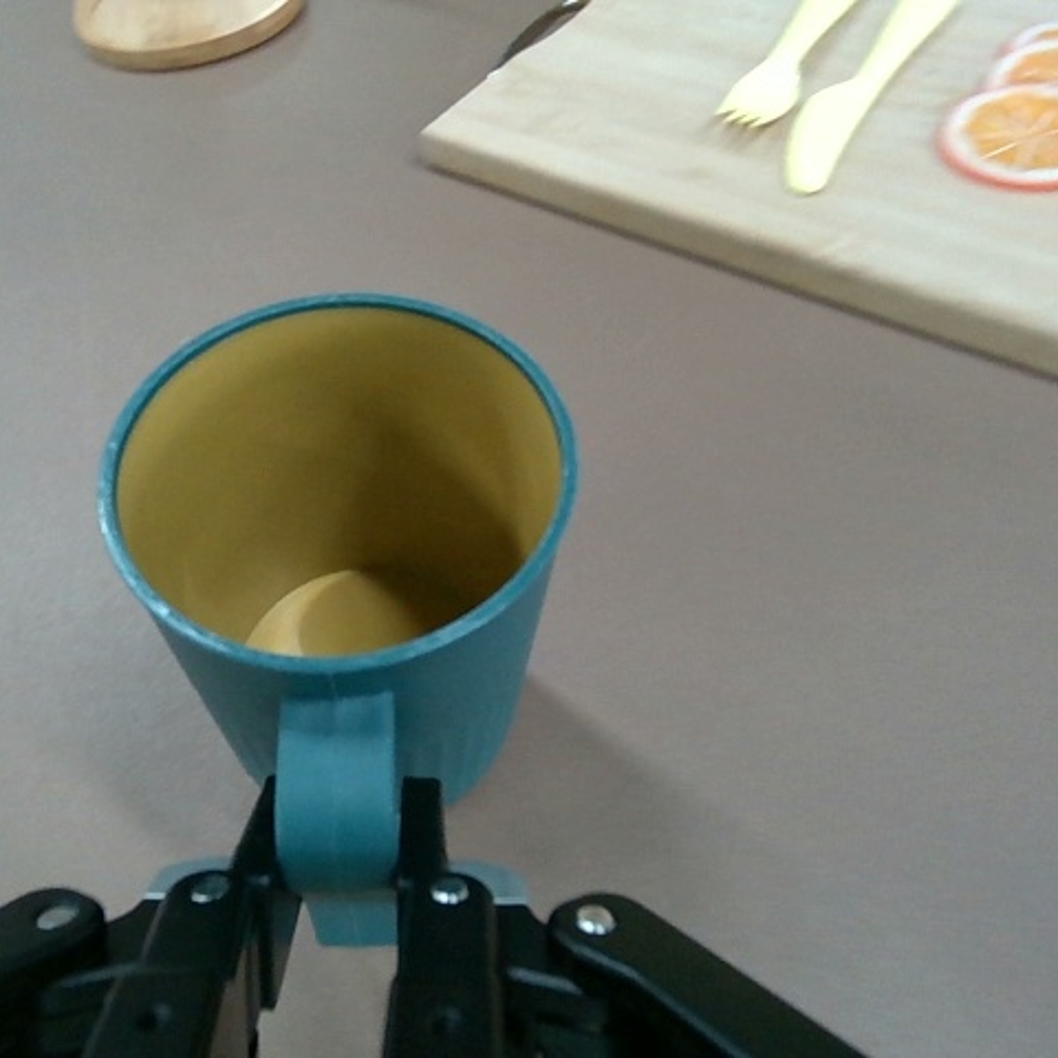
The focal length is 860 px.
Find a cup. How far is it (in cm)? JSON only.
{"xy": [336, 486], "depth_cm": 21.4}
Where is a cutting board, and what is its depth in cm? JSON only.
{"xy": [596, 126], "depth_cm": 36.8}
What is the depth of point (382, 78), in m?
0.445
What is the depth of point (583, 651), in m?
0.244
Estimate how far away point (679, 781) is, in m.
0.219
